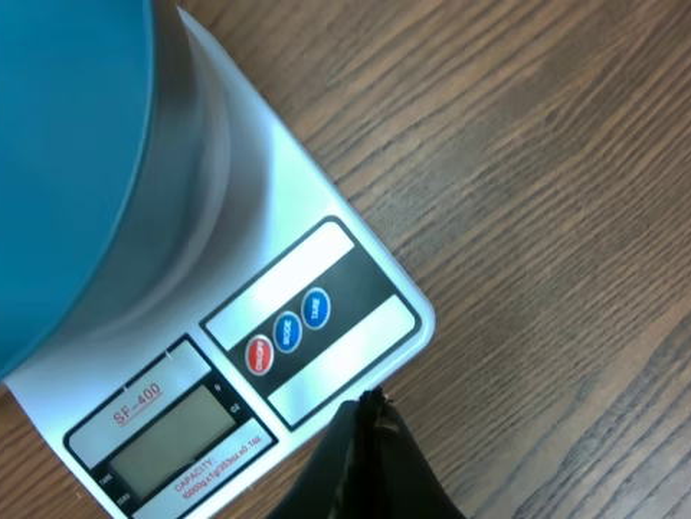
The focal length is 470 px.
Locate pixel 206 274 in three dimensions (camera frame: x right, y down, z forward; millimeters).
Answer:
(-53, 6, 183)

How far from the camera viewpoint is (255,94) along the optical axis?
0.184 meters

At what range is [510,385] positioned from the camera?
186mm

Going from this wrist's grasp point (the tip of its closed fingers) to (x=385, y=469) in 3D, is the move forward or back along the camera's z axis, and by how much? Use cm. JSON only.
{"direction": "back", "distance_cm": 2.9}

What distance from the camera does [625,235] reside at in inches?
7.12

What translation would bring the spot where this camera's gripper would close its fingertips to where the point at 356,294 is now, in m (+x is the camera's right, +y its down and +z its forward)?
(-0.001, -0.021, 0.084)

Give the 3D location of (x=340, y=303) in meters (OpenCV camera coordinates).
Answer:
(-0.002, 0.017, 0.179)

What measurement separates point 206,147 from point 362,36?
0.086 m

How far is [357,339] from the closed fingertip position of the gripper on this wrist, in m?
0.085

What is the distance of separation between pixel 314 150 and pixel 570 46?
0.115m

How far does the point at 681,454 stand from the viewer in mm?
175

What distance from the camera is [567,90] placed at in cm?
18.6

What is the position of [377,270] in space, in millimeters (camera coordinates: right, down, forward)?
(13, 4, 177)

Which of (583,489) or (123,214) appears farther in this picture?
(583,489)

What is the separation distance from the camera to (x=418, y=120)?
195 millimetres

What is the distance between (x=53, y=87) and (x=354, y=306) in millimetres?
137

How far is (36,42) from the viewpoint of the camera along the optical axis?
17.6cm

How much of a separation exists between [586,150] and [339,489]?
175 mm

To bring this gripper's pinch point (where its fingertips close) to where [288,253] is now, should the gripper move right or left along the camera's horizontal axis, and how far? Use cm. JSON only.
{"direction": "left", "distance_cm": 2.6}

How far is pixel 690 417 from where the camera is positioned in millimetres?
175

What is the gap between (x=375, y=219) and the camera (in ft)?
0.644

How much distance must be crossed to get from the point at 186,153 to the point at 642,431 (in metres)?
0.195

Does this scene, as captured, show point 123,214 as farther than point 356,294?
No

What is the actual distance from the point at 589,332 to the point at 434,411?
0.071 metres

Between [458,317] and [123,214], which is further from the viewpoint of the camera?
[458,317]
